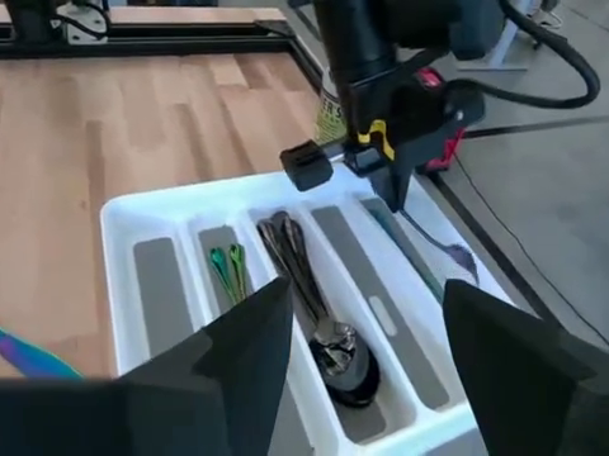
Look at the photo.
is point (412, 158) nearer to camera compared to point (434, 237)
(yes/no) yes
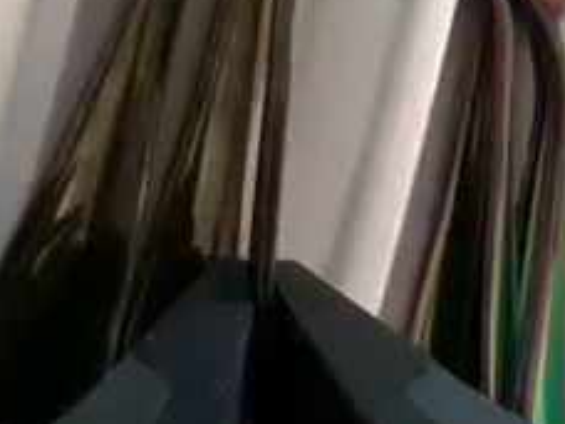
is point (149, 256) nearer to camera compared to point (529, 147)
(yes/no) yes
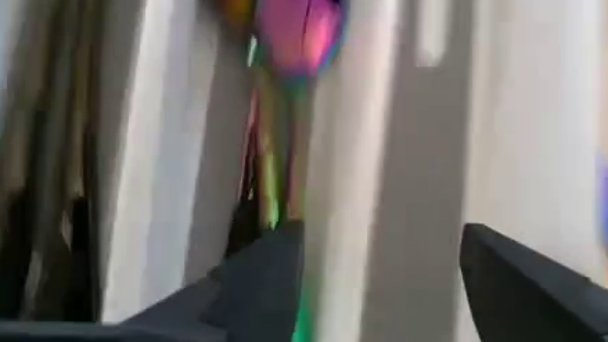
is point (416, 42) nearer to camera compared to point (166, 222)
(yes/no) no
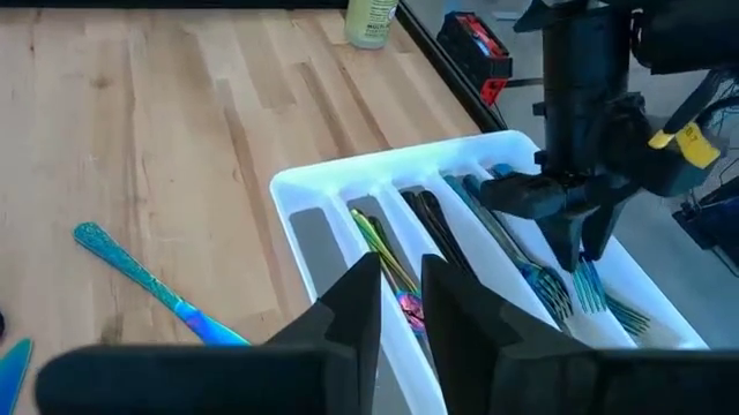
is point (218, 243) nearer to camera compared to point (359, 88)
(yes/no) yes
